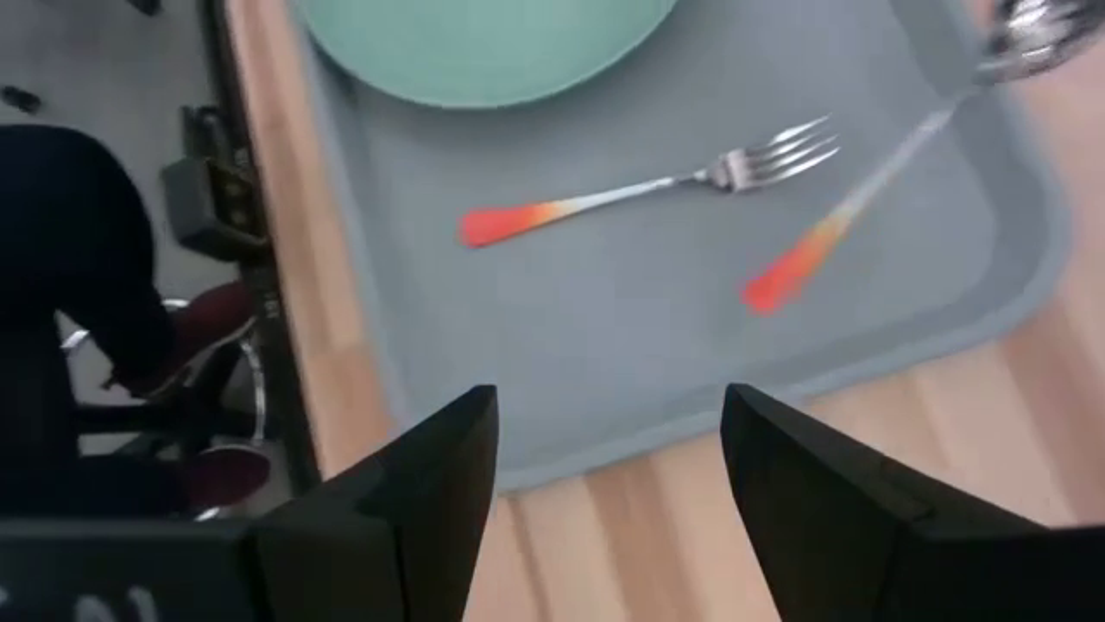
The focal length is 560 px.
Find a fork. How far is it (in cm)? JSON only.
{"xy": [746, 170], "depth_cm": 30.9}
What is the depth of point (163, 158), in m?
1.330
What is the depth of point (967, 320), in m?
0.268
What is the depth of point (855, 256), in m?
0.295
